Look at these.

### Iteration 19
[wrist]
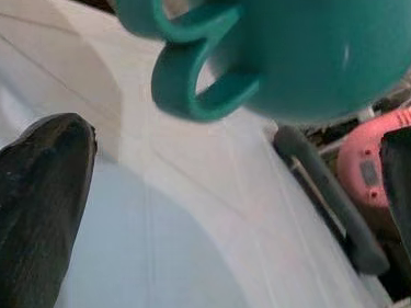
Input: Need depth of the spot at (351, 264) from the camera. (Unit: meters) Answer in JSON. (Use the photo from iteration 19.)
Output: {"estimate_m": 0.507}

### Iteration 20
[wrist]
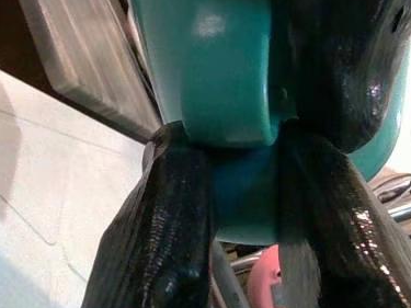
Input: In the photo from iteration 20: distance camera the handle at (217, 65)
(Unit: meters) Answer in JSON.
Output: {"estimate_m": 0.072}
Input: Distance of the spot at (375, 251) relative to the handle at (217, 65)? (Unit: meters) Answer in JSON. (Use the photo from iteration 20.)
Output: {"estimate_m": 0.037}
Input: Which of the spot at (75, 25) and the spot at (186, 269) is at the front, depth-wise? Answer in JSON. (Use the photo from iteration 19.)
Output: {"estimate": "spot at (186, 269)"}
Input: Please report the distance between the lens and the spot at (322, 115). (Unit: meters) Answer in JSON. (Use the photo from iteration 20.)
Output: {"estimate_m": 0.082}
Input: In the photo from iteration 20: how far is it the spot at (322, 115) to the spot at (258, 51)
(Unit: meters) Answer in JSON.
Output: {"estimate_m": 0.020}
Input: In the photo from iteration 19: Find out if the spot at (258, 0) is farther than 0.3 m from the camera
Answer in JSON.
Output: {"estimate": false}
